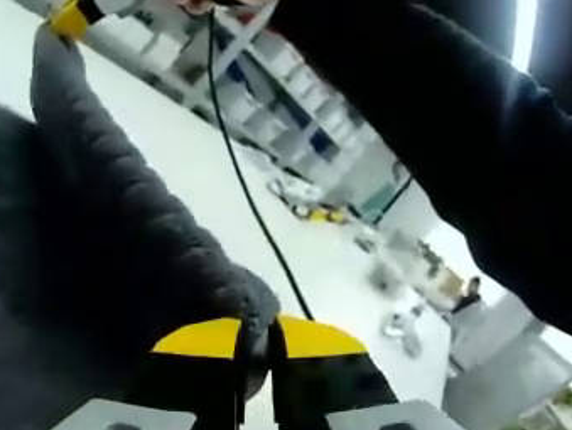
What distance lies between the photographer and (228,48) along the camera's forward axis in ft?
8.675

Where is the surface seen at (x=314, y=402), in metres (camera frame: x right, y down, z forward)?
(0.007, 0.042, 0.071)

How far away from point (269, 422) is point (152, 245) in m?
0.196

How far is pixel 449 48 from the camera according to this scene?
0.209 m

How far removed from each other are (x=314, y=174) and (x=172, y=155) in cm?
453.2

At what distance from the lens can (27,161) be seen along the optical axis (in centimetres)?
23.6

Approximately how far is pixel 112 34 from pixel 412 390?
269.9 centimetres

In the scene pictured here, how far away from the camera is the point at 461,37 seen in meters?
0.210

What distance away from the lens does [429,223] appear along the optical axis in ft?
18.239

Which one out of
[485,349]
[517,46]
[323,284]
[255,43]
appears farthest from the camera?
[485,349]

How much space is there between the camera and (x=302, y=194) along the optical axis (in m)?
1.192

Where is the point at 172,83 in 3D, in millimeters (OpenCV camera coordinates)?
(-883, -1018, 2566)

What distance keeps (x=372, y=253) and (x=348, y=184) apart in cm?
416.9

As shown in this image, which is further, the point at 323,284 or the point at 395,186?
the point at 395,186

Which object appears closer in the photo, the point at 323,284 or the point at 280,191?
the point at 323,284

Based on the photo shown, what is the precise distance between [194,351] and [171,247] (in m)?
0.070

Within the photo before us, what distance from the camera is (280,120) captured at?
4.117 m

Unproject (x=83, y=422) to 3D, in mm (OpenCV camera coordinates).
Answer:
(-38, 43, 54)

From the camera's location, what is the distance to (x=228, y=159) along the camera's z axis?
3.444 ft

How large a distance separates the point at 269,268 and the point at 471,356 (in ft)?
13.544

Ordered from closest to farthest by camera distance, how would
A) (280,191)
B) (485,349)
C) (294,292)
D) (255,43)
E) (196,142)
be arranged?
1. (294,292)
2. (196,142)
3. (280,191)
4. (255,43)
5. (485,349)

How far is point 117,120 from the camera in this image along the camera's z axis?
0.565m

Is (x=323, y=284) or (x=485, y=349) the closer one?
(x=323, y=284)
